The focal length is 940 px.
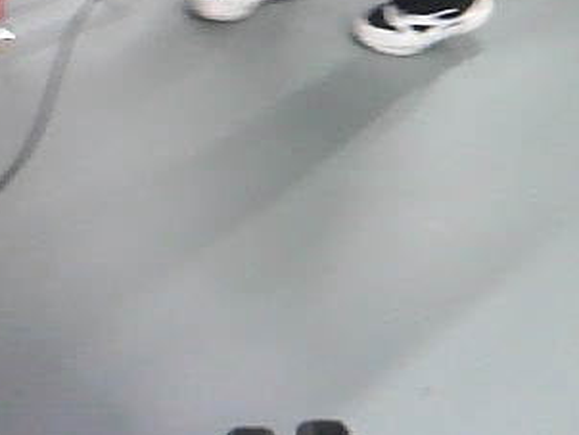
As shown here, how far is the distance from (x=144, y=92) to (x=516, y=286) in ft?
2.335

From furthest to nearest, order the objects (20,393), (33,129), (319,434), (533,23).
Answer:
(533,23)
(33,129)
(20,393)
(319,434)

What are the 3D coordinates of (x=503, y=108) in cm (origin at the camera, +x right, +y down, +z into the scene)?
(40.7, -20.9, 181.6)

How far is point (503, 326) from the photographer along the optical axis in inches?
57.11

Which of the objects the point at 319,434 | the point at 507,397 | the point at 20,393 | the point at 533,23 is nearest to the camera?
the point at 319,434

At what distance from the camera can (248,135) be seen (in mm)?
1629

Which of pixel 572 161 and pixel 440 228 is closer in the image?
pixel 440 228

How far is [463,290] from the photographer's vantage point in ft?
4.877

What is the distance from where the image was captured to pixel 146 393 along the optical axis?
1254mm

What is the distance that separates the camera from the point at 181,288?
1.382 m

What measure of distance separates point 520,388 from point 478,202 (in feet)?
1.218

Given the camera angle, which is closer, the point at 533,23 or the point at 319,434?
the point at 319,434

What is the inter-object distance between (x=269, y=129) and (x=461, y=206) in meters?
0.356

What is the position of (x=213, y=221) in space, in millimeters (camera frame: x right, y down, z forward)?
(-120, 6, 1483)

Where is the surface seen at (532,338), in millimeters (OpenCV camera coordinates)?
(371, 185, 1447)

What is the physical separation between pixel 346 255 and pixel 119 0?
706 millimetres

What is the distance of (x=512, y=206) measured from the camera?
1636 millimetres

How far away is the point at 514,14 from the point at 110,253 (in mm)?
1100

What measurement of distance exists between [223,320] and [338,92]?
0.580 m

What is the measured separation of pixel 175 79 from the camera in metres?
1.691

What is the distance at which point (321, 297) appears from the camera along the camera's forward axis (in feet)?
4.654

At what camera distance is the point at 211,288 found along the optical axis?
139.3 cm

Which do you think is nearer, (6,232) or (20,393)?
(20,393)
